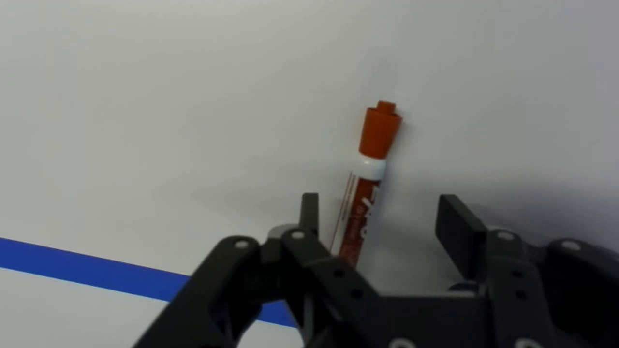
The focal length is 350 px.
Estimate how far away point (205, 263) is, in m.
0.107
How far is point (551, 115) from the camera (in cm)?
18.5
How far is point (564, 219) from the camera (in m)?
0.202
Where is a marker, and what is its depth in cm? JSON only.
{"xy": [381, 123], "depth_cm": 18.0}
